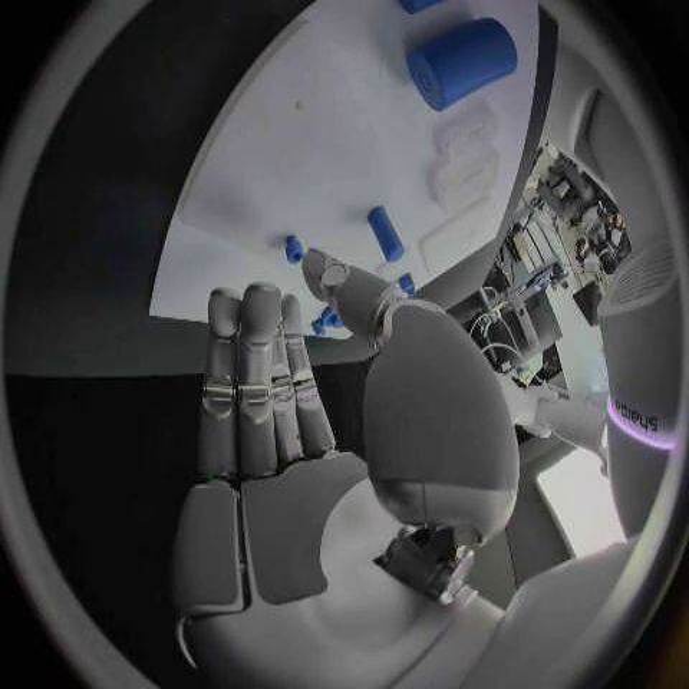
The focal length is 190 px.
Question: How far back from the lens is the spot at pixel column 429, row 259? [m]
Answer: 0.273 meters

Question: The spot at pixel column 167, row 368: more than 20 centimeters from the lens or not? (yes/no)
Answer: Yes

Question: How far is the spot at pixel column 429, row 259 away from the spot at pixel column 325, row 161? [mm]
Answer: 225 millimeters

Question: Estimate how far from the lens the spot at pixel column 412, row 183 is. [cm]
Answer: 14.4 centimeters

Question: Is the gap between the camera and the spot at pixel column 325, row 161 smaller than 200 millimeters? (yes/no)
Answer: Yes

